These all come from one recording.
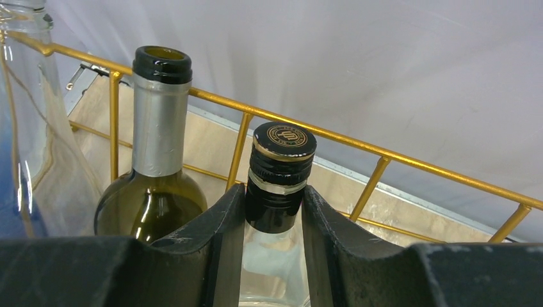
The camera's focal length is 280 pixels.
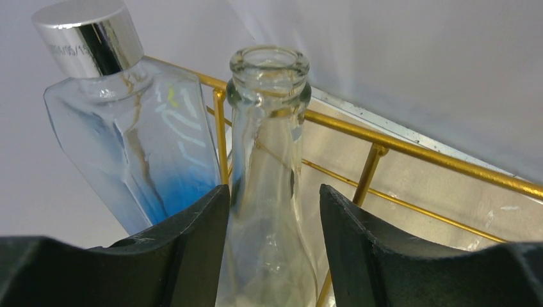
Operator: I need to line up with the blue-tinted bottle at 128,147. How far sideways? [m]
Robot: left 0.066
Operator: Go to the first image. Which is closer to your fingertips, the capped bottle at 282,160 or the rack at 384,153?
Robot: capped bottle
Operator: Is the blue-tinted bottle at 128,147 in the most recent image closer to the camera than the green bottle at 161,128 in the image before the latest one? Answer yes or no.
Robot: yes
